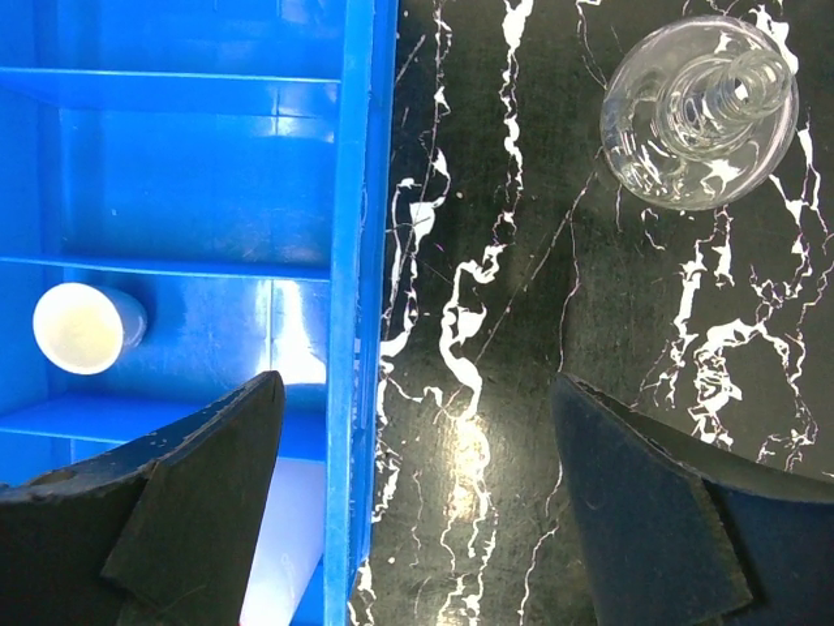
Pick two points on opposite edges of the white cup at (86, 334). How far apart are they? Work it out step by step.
Actual span: about 4.6 cm
Opposite edges: (78, 374), (96, 288)
Span in the image = sqrt((96 - 78)^2 + (374 - 288)^2) = 88 px
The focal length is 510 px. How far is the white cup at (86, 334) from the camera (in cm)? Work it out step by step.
Depth = focal length * actual span / span in the image = 510 * 4.6 / 88 = 26.7 cm
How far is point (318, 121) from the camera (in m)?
0.267
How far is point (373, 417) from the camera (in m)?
0.285
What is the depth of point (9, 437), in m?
0.257
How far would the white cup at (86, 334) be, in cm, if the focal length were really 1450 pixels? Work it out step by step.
Depth = focal length * actual span / span in the image = 1450 * 4.6 / 88 = 75.8 cm
